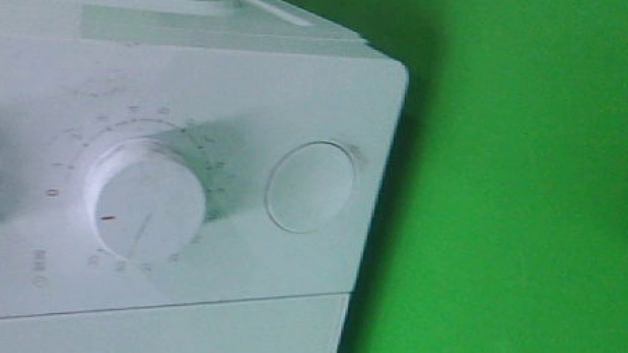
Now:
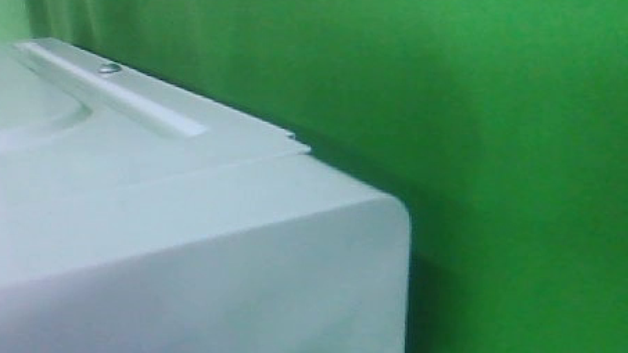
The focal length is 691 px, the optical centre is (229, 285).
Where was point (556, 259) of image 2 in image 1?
[462, 103]
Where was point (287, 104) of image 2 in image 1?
[352, 22]
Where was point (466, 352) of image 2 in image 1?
[415, 158]
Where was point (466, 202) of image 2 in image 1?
[431, 77]
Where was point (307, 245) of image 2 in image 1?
[349, 73]
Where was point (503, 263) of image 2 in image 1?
[441, 107]
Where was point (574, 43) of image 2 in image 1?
[488, 0]
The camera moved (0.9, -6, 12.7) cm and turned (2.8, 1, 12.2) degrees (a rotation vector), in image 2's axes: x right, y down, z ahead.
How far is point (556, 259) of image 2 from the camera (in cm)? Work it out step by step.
In image 1: (462, 103)
Lens distortion: small
Corrected for the turn = (462, 103) rotated by (-2.8, -1, -12.2) degrees = (407, 96)
Shift in y = 96 - 259 = -163 px
Pixels from centre = 96 - 285 = -189 px
Depth = (focal length × move down - pixels from centre × move ahead) / shift = (691 × (-6) - (-189) × 12.7) / (-163) = (-4146 - (-2400.3)) / (-163) = -1745.7 / (-163) = 10.7 cm
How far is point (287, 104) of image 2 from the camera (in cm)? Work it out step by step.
In image 1: (352, 22)
Lens distortion: small
Corrected for the turn = (352, 22) rotated by (-2.8, -1, -12.2) degrees = (284, 42)
Shift in y = 42 - 104 = -62 px
Pixels from centre = 42 - 285 = -243 px
Depth = (focal length × move down - pixels from centre × move ahead) / shift = (691 × (-6) - (-243) × 12.7) / (-62) = (-4146 - (-3086.1)) / (-62) = -1059.9 / (-62) = 17.1 cm
